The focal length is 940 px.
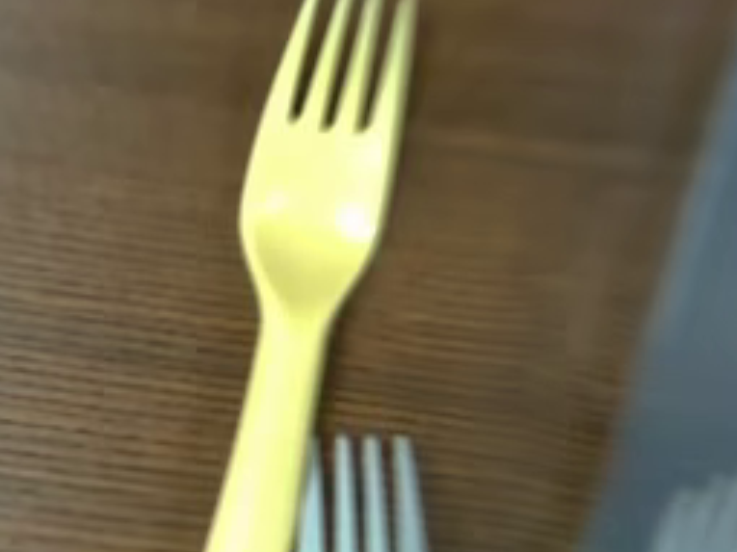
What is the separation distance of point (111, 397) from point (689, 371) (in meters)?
0.11

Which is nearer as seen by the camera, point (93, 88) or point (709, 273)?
point (93, 88)

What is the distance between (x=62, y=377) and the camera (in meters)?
0.17

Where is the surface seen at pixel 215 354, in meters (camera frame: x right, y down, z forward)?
(-0.030, 0.015, 0.178)

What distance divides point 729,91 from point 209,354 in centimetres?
10.7

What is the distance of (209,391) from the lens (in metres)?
0.18

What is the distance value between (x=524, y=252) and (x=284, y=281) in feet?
0.15

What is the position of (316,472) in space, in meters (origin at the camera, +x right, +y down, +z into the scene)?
(-0.011, 0.039, 0.184)

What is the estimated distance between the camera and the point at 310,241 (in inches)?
6.75

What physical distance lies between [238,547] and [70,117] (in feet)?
0.29

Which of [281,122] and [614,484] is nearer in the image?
[281,122]

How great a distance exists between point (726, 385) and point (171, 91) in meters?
0.12

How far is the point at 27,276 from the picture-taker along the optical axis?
169 millimetres

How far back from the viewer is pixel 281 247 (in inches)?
6.72

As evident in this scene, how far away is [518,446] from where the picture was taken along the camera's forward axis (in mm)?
193

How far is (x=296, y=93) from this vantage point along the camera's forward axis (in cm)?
17.2

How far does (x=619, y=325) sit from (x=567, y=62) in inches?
2.00

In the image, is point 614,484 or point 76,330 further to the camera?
point 614,484

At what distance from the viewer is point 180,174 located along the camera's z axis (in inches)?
6.74

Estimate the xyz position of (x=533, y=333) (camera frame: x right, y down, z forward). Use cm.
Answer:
(3.1, 1.1, 18.9)

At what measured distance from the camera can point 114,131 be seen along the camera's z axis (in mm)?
167
